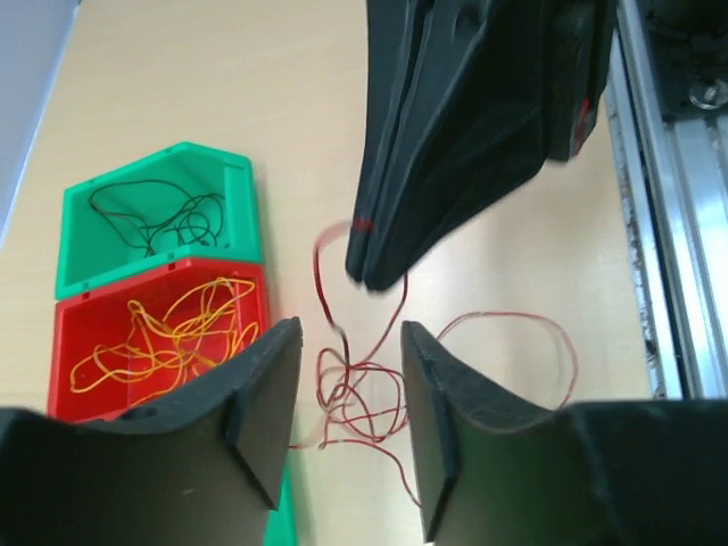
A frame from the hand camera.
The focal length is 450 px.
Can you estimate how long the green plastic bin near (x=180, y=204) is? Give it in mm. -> about 185 mm
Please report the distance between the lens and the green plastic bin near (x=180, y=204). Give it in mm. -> about 472 mm
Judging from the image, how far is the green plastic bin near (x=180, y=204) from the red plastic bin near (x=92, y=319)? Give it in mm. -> about 145 mm
